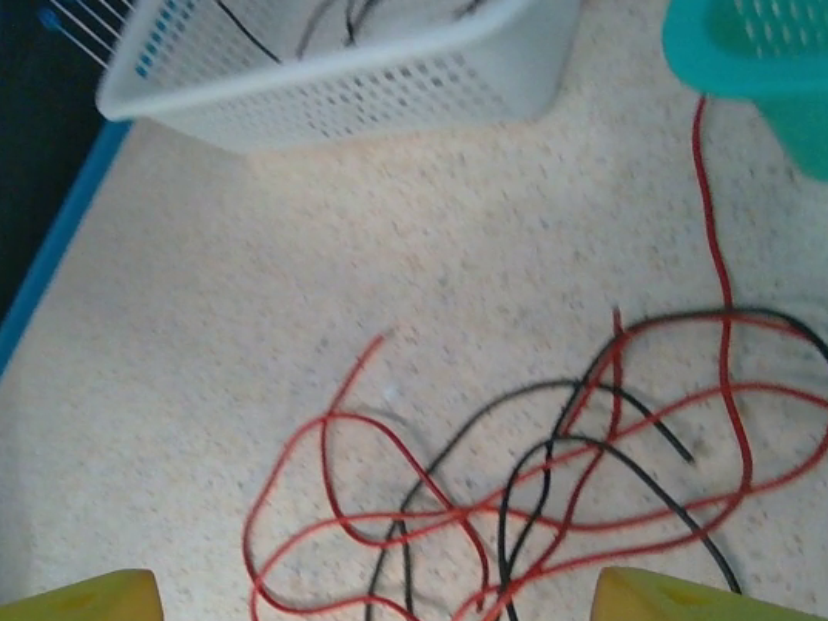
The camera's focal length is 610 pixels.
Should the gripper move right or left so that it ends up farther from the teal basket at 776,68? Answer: Left.
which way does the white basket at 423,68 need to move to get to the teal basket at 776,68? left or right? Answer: Right.
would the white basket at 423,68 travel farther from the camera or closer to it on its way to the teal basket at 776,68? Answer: Closer.
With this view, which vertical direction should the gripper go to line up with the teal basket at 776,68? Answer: Up.
